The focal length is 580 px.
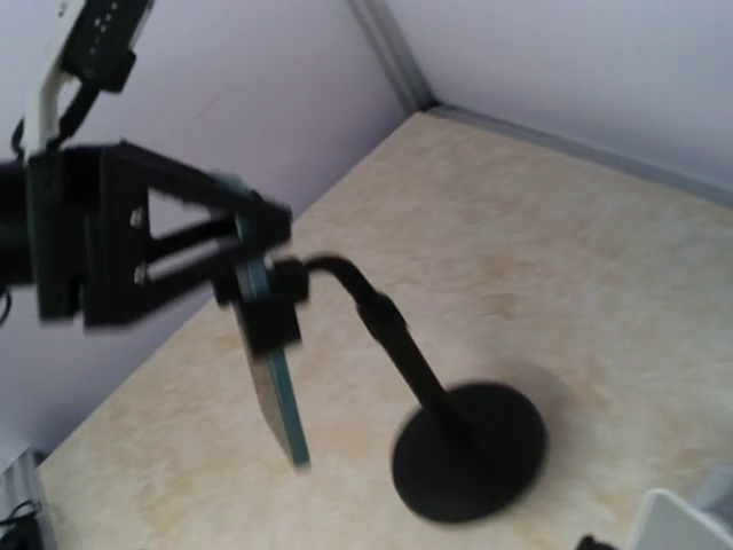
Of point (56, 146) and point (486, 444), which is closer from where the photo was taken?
point (56, 146)

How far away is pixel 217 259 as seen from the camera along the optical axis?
220mm

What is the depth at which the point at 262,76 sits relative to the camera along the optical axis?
70.9 centimetres

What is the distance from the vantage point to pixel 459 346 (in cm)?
50.8

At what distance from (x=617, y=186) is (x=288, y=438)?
42.9 cm

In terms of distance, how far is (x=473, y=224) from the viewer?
600mm

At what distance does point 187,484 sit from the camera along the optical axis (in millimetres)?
545

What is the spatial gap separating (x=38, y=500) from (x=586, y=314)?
648 millimetres

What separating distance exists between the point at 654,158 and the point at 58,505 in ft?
2.489

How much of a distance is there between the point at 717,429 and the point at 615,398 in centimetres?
7.7

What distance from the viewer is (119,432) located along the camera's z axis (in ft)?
2.114

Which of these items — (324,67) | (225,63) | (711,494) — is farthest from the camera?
(324,67)

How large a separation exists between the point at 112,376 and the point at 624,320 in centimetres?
62.9

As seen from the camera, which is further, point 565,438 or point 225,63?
point 225,63

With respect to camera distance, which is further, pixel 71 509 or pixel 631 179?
pixel 71 509

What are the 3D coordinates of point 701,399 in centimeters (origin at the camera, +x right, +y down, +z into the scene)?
(24.2, 8.8, 37.5)

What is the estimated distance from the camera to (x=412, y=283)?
1.917 ft

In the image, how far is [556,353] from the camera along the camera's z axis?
457 mm

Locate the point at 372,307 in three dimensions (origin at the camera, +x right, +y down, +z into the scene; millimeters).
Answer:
(6, 17, 309)

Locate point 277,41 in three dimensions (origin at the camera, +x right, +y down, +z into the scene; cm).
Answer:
(-10.5, -29.3, 70.1)

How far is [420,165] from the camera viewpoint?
2.330 ft

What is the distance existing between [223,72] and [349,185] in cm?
21.3

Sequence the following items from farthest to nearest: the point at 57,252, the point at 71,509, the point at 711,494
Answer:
1. the point at 71,509
2. the point at 711,494
3. the point at 57,252
